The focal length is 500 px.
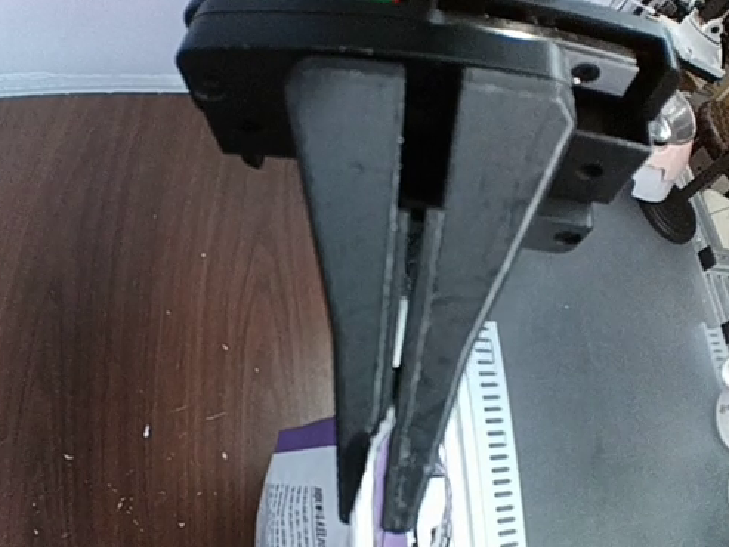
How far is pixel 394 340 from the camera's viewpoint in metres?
0.079

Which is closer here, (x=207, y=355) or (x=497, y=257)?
(x=497, y=257)

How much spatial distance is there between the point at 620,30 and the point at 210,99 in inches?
3.21

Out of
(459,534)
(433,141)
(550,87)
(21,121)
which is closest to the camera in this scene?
(550,87)

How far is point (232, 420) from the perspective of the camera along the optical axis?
0.369 meters

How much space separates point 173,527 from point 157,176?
1.048ft

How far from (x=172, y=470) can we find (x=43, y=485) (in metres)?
0.108

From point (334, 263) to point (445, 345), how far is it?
0.070 feet

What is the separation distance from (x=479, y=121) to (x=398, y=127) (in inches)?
0.50

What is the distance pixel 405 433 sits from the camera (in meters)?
0.076

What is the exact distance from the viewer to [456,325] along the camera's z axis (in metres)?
0.075

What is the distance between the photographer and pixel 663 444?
0.452m

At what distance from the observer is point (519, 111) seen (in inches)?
2.92

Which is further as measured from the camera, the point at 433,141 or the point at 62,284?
the point at 62,284

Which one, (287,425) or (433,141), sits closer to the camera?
(433,141)

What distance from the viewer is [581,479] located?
412mm

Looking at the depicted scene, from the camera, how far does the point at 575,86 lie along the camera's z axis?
9.1 cm

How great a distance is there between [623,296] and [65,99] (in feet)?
2.223

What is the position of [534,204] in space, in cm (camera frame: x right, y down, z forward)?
(2.7, -1.1, 7.5)

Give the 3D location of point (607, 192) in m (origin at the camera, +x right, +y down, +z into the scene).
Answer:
(0.060, -0.021, 0.112)

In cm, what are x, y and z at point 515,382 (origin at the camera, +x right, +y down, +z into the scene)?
(14.1, 10.0, 44.3)

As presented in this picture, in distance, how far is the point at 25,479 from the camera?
0.990ft

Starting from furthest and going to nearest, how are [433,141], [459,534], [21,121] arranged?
[21,121], [459,534], [433,141]
